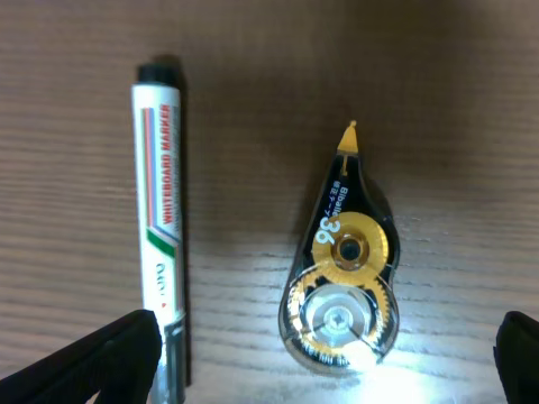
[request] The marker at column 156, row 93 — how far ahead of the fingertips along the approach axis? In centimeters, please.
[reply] About 7 cm.
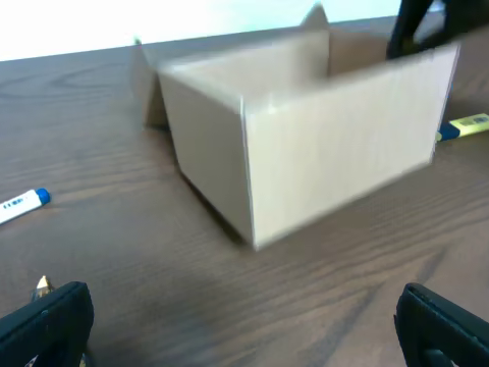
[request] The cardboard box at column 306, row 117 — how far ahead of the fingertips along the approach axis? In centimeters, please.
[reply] About 12 cm.
